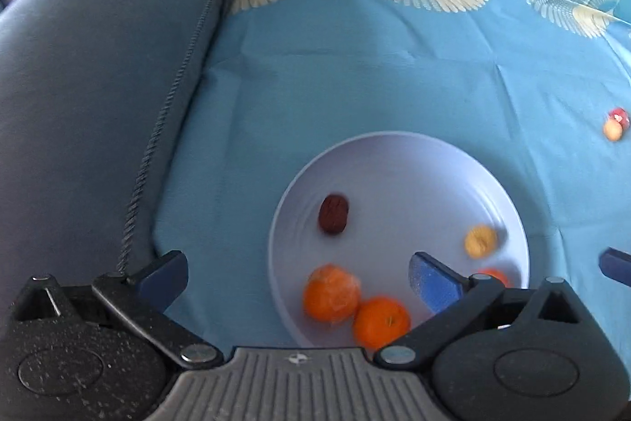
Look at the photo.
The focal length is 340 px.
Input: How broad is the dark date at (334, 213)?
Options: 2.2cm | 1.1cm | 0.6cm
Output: 2.2cm
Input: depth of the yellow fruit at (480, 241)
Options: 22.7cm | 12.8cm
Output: 22.7cm
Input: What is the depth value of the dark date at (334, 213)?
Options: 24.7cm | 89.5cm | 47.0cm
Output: 24.7cm
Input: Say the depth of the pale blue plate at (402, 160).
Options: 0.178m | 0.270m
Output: 0.270m
